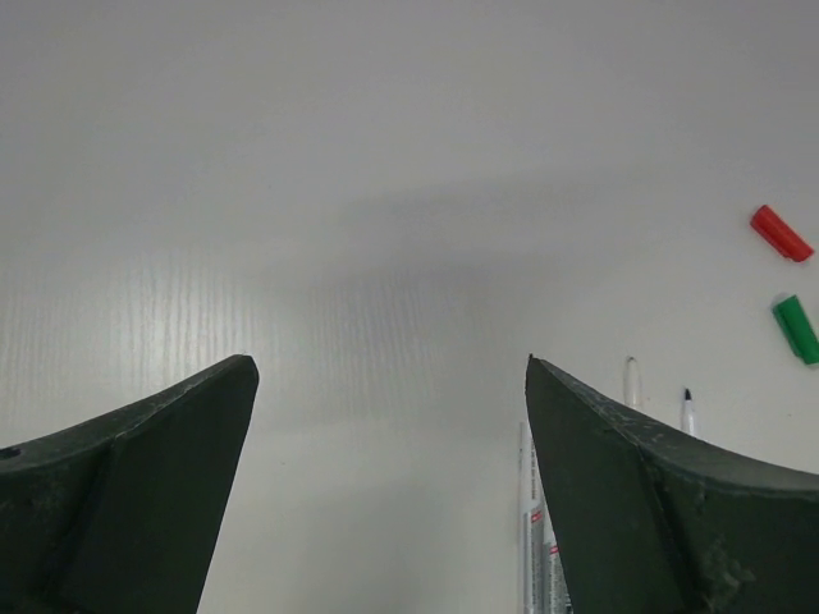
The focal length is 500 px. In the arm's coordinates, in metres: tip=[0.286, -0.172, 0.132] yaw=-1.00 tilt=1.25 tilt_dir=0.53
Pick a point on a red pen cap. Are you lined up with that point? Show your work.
Red pen cap: pixel (765, 223)
Going straight down, the gripper lands at: (384, 429)
Error right in the image ≈ 0.240 m
Error up in the image ≈ 0.132 m
Image right, in the arm's axes = (cos(yaw), sin(yaw)) = (cos(-1.00), sin(-1.00)) = (0.540, -0.841)
Image up, in the arm's axes = (-sin(yaw), cos(yaw)) = (0.841, 0.540)
Move = error right * image right + error up * image up = 0.240 * (0.540, -0.841) + 0.132 * (0.841, 0.540) = (0.241, -0.131) m
New position = tip + move = (0.286, -0.172) + (0.241, -0.131) = (0.527, -0.303) m
Length of the move = sqrt(0.241^2 + (-0.131)^2) = 0.274 m
Lined up (within 0.02 m)? 0.274 >= 0.02, so no
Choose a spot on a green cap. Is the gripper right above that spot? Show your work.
Green cap: pixel (788, 312)
Going straight down, the gripper lands at: (384, 429)
Error right in the image ≈ 0.241 m
Error up in the image ≈ 0.071 m
Image right, in the arm's axes = (cos(yaw), sin(yaw)) = (cos(-1.00), sin(-1.00)) = (0.540, -0.841)
Image up, in the arm's axes = (-sin(yaw), cos(yaw)) = (0.841, 0.540)
Move = error right * image right + error up * image up = 0.241 * (0.540, -0.841) + 0.071 * (0.841, 0.540) = (0.190, -0.164) m
New position = tip + move = (0.286, -0.172) + (0.190, -0.164) = (0.476, -0.336) m
Length of the move = sqrt(0.190^2 + (-0.164)^2) = 0.251 m
Lined up (within 0.02 m)? 0.251 >= 0.02, so no
